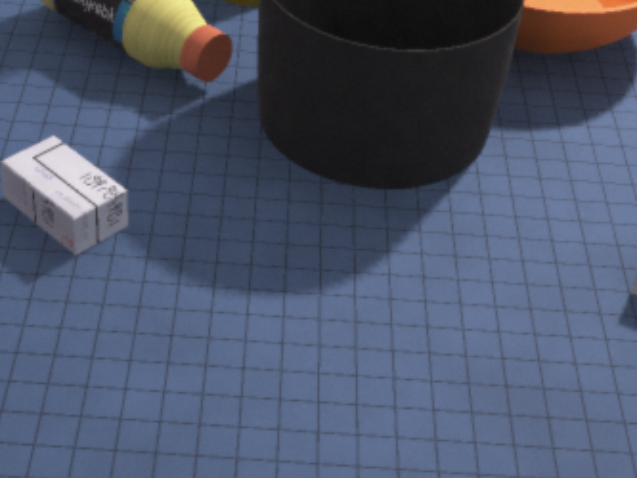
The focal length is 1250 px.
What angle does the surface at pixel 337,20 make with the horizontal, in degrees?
86
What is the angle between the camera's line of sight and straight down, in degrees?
48
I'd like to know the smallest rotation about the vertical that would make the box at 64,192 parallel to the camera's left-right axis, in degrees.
43
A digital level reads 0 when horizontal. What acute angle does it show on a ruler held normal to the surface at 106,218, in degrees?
0
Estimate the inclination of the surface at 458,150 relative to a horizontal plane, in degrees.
86
